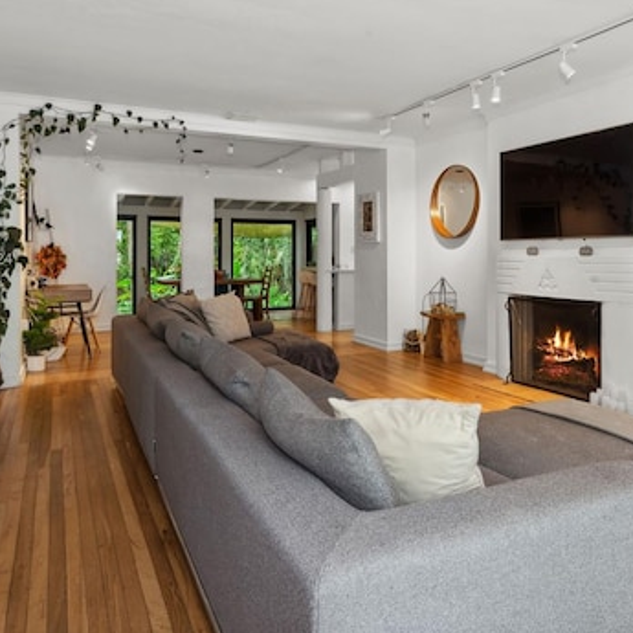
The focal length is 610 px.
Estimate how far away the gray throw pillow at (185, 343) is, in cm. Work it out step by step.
Edge pixels: (165, 328), (207, 347)
Physical size: about 23.8 cm
Size in pixels = sqrt((207 - 165)^2 + (347 - 328)^2) = 46 px
Distance = focal length * physical size / size in pixels = 610 * 23.8 / 46 = 315.6 cm
